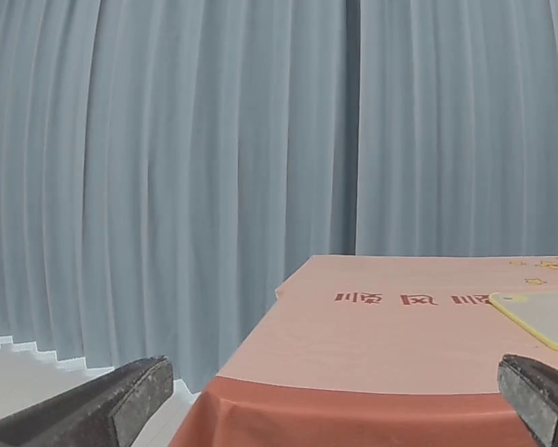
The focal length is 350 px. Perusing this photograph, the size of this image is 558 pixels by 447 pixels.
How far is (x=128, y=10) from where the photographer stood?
1.419m

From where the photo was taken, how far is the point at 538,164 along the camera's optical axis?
108.8 centimetres

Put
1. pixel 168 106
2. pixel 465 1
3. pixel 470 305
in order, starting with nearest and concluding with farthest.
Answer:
1. pixel 470 305
2. pixel 465 1
3. pixel 168 106

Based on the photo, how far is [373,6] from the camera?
116.3cm

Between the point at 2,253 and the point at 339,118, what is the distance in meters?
1.916

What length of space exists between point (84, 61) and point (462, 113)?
1.710 metres

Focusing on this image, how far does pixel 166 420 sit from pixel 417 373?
137.0 cm

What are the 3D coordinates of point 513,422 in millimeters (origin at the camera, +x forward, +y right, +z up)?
(198, 159, -145)

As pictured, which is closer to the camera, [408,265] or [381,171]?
[408,265]

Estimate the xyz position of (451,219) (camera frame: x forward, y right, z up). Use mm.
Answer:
(1207, 635, 6)

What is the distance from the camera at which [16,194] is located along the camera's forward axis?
1652 millimetres

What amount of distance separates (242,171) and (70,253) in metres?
0.961

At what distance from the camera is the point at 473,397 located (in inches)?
8.88

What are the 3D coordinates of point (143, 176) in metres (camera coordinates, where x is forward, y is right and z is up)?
(1.452, -0.576, 0.191)

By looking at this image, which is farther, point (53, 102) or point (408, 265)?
point (53, 102)

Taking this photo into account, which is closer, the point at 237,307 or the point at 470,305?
the point at 470,305

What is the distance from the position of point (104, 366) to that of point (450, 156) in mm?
1813

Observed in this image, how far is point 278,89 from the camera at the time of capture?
1277 millimetres

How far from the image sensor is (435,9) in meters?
1.144

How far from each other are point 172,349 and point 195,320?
218 mm

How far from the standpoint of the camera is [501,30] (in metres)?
1.071

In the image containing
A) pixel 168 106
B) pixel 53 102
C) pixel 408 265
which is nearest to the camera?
pixel 408 265

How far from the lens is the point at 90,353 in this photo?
161.1 centimetres
